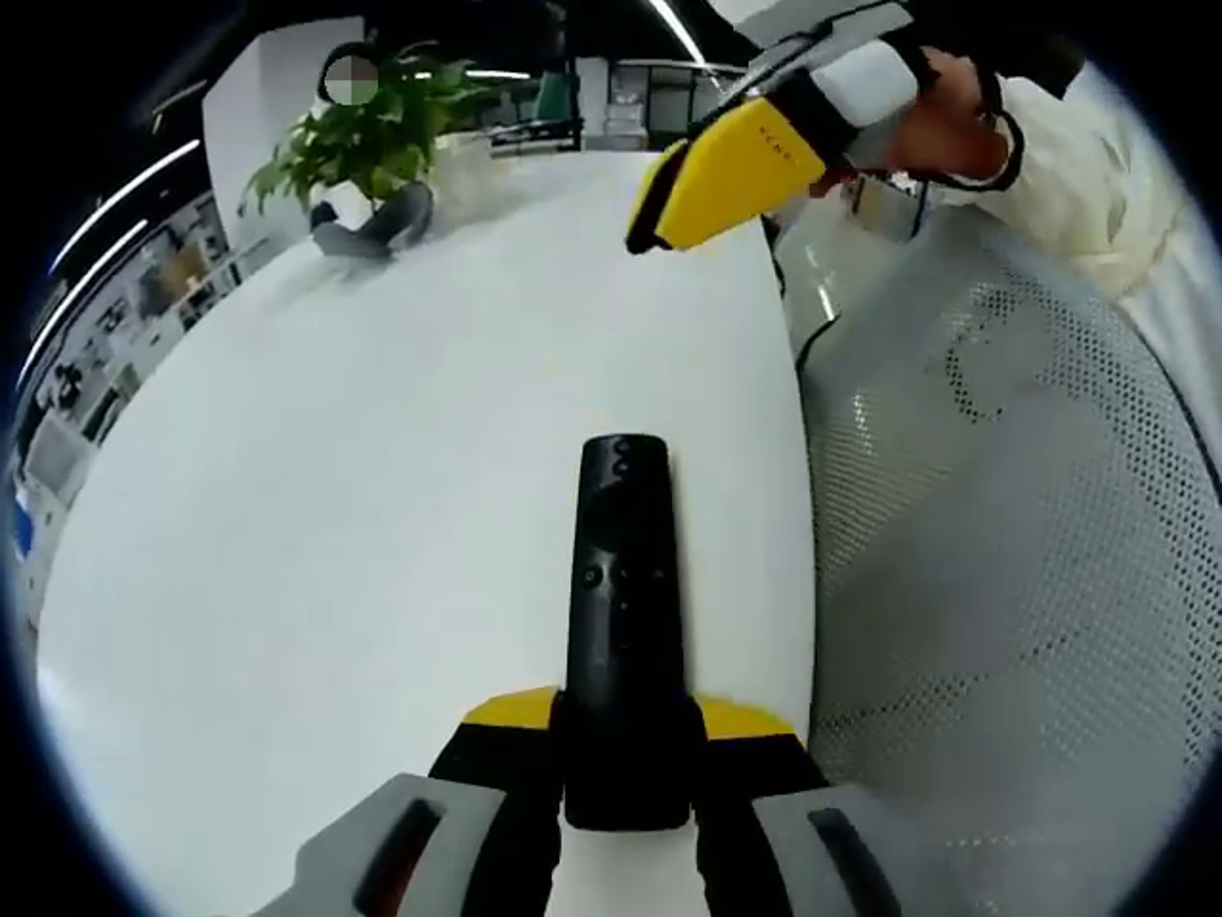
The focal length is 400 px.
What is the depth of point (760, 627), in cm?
14.0
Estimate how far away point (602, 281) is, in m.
0.300
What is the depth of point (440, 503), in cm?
17.0
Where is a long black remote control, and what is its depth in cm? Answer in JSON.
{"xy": [625, 705], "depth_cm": 10.2}
